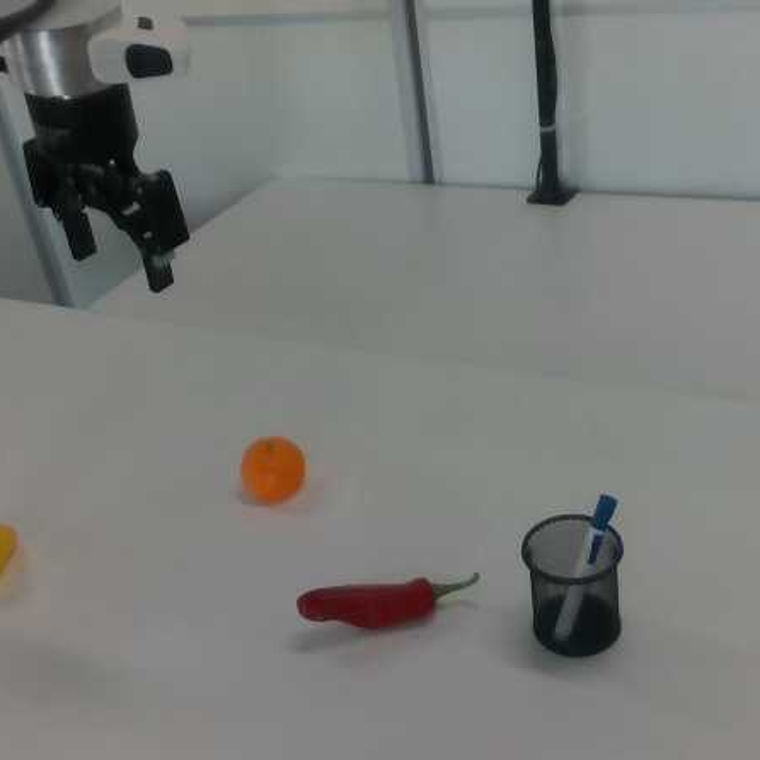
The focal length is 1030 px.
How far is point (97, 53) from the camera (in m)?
0.72
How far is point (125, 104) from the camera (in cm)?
77.0
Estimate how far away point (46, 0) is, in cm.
66.5
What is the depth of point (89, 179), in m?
0.81
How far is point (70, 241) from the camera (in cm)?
87.4
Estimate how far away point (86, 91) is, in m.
0.74
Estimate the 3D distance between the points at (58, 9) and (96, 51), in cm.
3.6
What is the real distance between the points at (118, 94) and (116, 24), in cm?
5.1
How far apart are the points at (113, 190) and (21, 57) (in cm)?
11.8
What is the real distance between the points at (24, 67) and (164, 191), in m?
0.13
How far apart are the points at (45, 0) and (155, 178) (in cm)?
15.1
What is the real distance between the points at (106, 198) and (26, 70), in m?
0.11
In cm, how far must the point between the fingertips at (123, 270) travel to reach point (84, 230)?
5.0
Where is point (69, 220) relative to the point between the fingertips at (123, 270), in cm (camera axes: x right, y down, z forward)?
-4.3, -4.0, -0.8
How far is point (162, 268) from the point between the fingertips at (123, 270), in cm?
6.0
